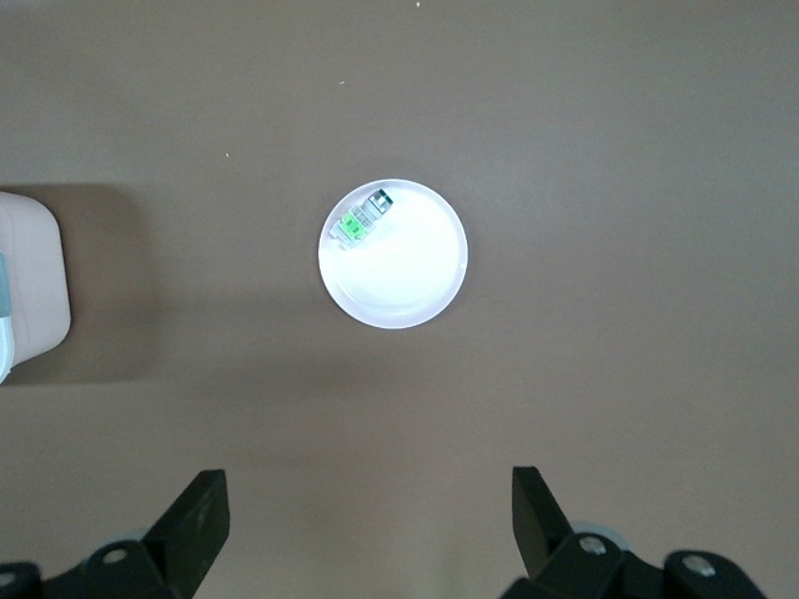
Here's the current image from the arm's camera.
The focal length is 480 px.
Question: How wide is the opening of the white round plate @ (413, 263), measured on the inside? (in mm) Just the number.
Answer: 173

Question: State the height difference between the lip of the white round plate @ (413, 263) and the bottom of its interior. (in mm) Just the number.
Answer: 14

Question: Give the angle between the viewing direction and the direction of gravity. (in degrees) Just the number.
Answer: 8

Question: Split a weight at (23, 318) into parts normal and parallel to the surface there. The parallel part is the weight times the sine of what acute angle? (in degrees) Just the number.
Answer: 79

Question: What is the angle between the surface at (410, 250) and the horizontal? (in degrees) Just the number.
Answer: 1

